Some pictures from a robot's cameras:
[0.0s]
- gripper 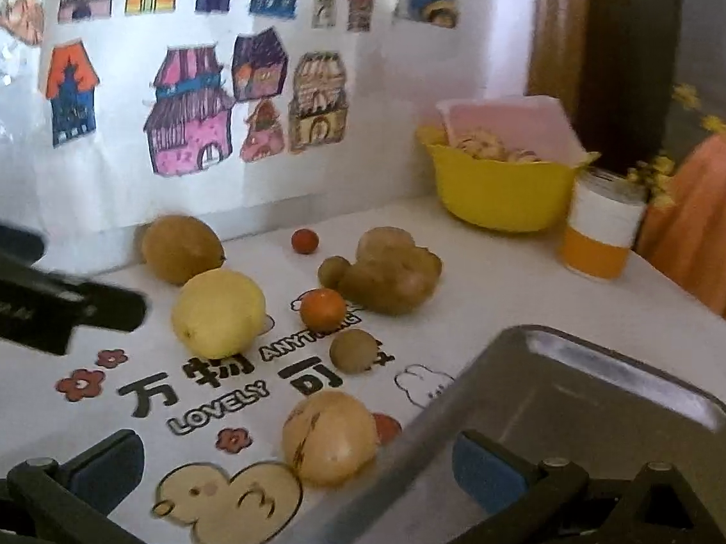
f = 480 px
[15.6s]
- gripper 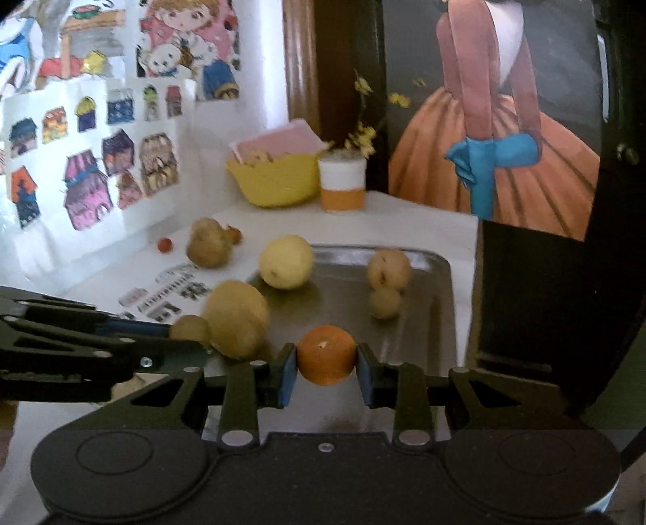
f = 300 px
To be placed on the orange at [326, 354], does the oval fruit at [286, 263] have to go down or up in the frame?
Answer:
down
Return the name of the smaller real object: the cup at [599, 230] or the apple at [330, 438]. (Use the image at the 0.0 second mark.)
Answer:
the apple
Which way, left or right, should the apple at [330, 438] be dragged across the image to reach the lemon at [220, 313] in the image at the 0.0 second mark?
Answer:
left
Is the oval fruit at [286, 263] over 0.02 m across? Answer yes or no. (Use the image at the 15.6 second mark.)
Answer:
yes
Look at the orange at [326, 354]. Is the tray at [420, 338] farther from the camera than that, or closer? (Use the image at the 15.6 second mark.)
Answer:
farther
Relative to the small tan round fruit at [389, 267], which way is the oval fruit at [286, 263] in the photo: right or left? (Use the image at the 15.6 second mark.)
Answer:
left
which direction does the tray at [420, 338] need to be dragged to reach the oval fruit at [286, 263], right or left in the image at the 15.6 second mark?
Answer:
left
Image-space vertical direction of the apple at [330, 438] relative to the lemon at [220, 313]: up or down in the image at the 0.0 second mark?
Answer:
down
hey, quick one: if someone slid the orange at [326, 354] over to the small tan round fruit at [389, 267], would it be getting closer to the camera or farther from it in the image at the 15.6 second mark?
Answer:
farther
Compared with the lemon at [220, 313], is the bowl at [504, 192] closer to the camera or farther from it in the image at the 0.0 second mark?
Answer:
farther
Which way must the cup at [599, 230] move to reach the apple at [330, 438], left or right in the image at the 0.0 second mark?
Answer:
left
